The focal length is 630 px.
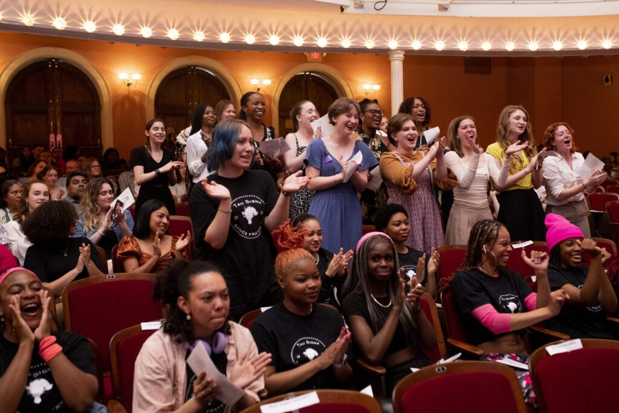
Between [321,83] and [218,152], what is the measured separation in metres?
10.7

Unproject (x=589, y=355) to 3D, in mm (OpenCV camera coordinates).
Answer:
(1089, 578, 2463)

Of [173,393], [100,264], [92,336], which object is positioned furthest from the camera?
[100,264]

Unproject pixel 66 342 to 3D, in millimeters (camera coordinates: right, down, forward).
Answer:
(-908, 509, 2369)

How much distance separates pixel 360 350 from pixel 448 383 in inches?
27.2

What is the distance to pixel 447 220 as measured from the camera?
495 centimetres

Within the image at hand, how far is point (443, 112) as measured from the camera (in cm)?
1405

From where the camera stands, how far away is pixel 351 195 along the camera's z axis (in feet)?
13.6

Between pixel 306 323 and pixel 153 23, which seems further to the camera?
pixel 153 23

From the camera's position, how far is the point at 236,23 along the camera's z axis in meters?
9.48

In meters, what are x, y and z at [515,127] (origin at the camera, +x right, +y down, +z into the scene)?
(1.54, -0.59, 4.71)

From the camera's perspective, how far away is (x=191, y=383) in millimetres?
2137

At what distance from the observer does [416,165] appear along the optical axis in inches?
167

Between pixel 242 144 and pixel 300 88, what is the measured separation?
10.4m

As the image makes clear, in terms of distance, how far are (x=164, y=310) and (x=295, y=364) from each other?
56cm

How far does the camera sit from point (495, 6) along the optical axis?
10383 mm

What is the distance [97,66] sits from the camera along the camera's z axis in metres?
11.2

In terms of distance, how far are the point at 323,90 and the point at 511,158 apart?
353 inches

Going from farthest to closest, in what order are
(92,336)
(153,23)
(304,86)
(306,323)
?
(304,86) → (153,23) → (92,336) → (306,323)

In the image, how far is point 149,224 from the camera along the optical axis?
4031 millimetres

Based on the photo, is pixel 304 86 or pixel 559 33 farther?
pixel 304 86

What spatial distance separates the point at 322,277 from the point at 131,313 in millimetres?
1009

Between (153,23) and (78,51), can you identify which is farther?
(78,51)
